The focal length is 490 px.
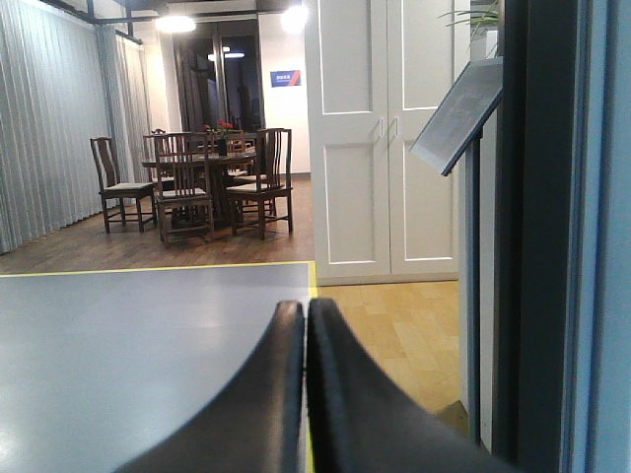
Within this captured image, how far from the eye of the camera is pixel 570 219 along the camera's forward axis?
1.149 feet

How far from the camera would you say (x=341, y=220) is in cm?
315.4

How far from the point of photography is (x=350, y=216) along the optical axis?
3142 millimetres

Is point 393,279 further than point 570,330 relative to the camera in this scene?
Yes

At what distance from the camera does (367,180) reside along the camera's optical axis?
307.4cm

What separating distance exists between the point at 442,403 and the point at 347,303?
1085 mm

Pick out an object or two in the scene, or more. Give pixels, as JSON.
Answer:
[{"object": "thin pole", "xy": [473, 286]}]

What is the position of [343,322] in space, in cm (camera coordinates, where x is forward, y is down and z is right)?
(10.3, 2.3, 0.8)

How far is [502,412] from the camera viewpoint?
431 millimetres

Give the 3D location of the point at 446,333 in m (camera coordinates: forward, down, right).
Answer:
(2.394, 0.586, 0.697)

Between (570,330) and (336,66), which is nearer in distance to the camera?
(570,330)

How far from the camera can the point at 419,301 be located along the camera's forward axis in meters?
2.834

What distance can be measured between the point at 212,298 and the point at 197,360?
2.710 ft

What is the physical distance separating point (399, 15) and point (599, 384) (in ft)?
9.288

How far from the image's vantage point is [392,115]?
2970 mm

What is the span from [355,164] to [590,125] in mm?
2739

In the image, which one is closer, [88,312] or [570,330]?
[570,330]

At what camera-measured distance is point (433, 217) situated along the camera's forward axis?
3.078m
